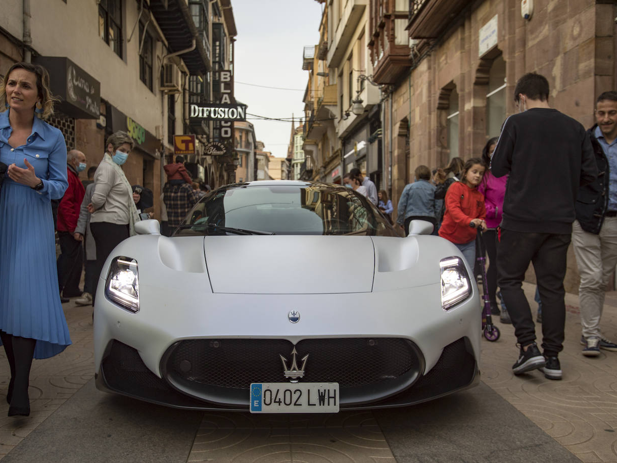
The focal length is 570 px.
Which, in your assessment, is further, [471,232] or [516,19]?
[516,19]

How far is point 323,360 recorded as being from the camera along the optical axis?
2511mm

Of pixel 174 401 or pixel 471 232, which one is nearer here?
pixel 174 401

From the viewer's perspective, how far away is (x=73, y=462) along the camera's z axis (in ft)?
7.71

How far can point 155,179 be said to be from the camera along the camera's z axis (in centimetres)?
1891

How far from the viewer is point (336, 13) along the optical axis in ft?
93.7

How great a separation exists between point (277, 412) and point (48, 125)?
6.90ft

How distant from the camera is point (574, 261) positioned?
7262 mm

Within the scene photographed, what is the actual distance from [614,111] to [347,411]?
3.06m

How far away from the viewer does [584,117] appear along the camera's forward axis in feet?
23.5

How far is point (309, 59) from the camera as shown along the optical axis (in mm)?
54286

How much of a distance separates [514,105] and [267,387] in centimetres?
794

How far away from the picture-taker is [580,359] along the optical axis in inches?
165

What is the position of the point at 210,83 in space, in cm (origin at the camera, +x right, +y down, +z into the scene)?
(-632, -956, 3686)

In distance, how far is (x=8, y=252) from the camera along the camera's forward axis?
2.95m

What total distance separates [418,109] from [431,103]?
3.96 feet

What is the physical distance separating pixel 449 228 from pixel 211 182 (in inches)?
1377

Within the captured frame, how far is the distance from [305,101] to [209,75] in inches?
796

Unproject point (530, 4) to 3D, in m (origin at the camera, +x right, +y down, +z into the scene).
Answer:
(3.32, -3.41, 8.64)

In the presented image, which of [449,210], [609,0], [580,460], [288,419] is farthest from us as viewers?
[609,0]

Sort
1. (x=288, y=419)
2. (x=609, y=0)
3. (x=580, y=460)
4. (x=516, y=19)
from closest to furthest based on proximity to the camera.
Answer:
(x=580, y=460) → (x=288, y=419) → (x=609, y=0) → (x=516, y=19)

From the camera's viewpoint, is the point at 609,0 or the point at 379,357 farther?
the point at 609,0

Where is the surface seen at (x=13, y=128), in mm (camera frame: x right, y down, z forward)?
(-1606, -561, 3105)
